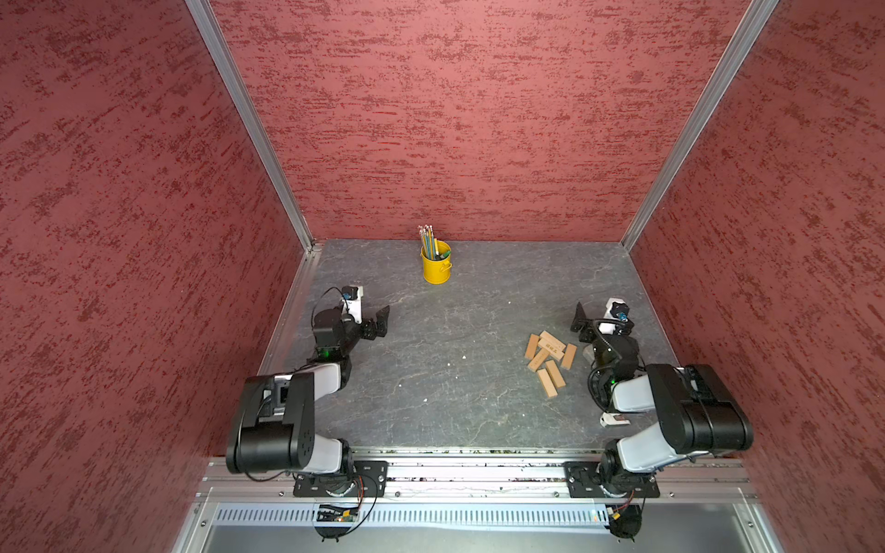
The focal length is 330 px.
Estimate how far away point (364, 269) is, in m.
1.156
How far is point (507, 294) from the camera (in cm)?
109.4
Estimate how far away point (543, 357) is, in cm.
93.8
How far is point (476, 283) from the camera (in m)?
1.124
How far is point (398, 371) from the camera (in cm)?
92.8
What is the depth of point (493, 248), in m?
1.232
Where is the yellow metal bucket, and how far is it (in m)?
(436, 271), 1.060 m
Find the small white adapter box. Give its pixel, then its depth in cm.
(607, 419), 82.3 cm
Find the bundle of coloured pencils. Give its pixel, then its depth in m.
(431, 247), 1.053 m
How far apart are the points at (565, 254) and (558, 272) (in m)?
0.096
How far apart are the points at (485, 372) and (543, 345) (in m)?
0.187
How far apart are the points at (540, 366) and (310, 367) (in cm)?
60.0
